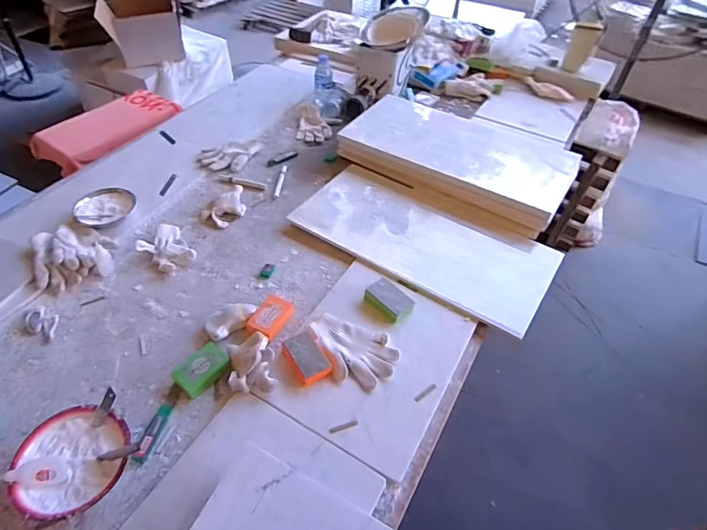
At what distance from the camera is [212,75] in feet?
8.625

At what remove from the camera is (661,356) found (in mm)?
1825

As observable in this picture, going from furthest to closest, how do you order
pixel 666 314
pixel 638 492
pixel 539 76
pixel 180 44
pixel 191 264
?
pixel 180 44, pixel 666 314, pixel 539 76, pixel 638 492, pixel 191 264

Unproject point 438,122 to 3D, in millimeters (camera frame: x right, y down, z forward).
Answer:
(269, -453, 1443)

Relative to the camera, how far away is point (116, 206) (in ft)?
3.596

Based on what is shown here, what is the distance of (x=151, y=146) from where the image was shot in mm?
1306

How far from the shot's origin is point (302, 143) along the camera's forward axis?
4.593 feet

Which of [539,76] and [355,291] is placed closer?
[355,291]

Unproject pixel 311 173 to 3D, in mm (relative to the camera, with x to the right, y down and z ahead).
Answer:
(-127, -265, 1281)

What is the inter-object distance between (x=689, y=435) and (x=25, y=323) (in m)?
2.094

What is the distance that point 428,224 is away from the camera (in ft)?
3.774

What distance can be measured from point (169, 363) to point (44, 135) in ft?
4.810

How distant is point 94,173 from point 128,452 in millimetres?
913

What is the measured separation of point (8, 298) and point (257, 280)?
0.539m

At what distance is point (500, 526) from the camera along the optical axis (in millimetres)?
1411

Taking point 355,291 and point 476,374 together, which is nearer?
point 355,291

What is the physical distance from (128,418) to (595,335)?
73.80 inches

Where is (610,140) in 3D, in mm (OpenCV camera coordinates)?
(1272, -614, 2303)

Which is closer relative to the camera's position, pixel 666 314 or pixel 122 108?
pixel 122 108

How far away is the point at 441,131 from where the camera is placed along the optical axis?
55.89 inches

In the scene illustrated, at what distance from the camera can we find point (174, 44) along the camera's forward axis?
2.365 m

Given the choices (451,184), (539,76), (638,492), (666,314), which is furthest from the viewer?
(666,314)

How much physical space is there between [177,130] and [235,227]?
0.529m
